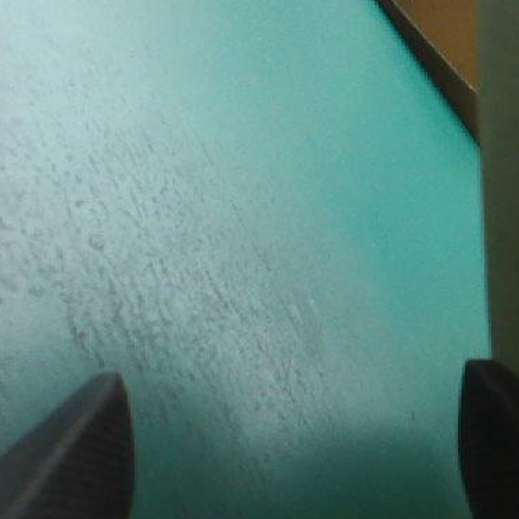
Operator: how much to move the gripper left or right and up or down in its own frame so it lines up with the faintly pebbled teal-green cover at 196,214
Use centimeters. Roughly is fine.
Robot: It's 6 centimeters to the left and 7 centimeters down.
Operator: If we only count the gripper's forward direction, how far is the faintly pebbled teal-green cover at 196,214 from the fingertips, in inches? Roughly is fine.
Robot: Approximately 12 inches.
